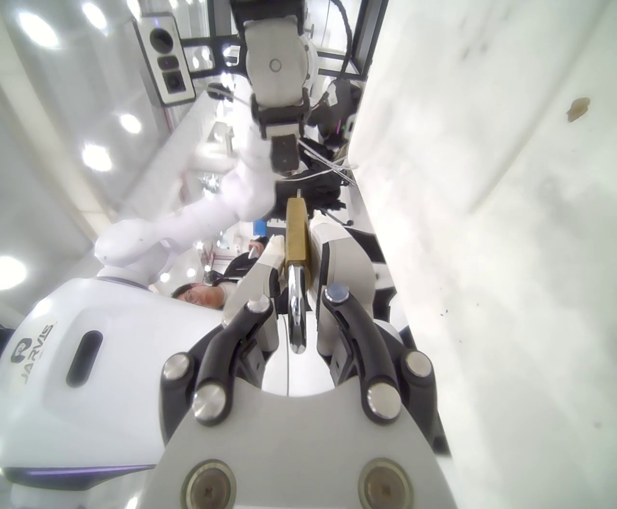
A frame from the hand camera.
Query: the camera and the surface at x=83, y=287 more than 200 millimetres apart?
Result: Yep
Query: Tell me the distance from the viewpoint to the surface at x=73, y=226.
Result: 332.2 centimetres, roughly.
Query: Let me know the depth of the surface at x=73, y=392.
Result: Roughly 25.0 centimetres.
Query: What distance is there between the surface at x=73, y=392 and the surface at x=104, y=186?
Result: Just about 444.6 centimetres.
